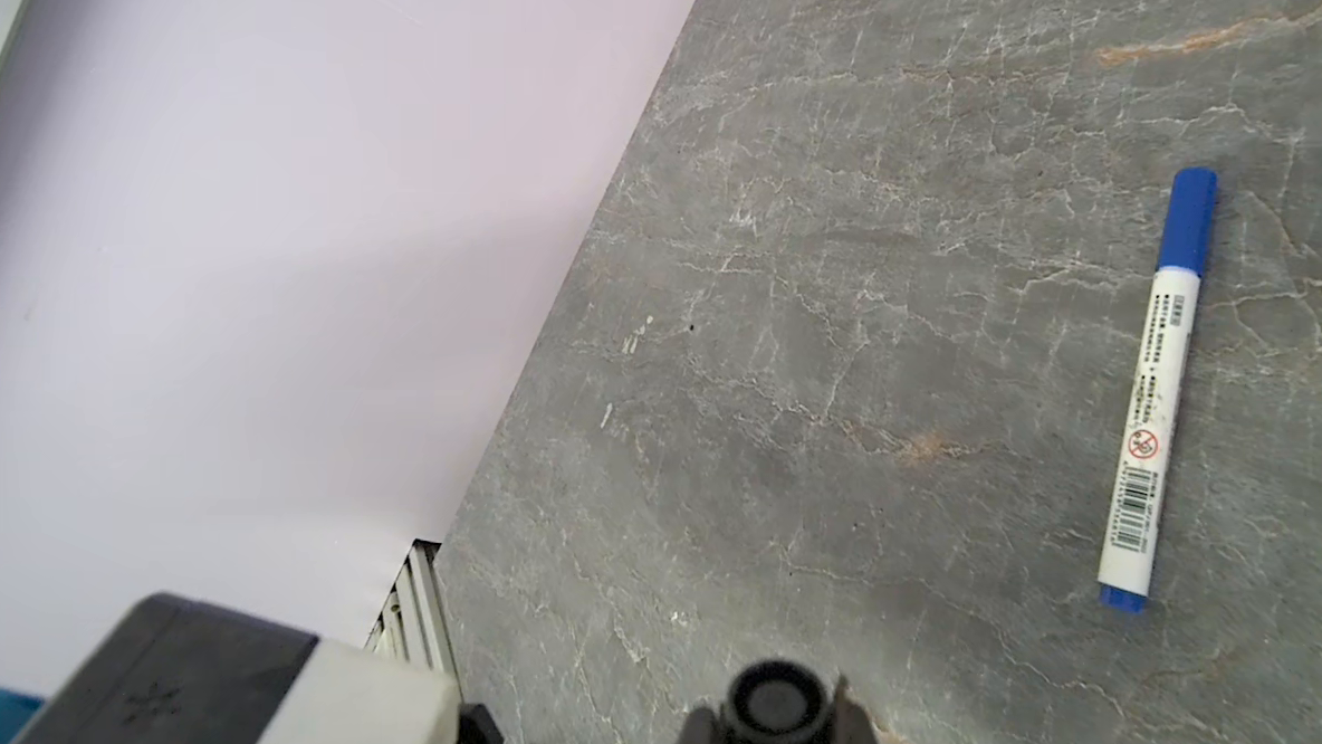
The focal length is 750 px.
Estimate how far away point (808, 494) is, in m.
0.355
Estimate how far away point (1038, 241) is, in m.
0.304
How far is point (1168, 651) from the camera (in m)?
0.226
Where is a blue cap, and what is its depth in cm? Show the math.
Pixel: (1184, 249)
Opposite edges: (1180, 269), (1196, 167)
Size in the image = √((1196 - 1180)² + (269 - 167)²) = 103 px
True size ≈ 3.4 cm
Depth = focal length · true size / size in the image = 750 · 3.4 / 103 = 24.8 cm
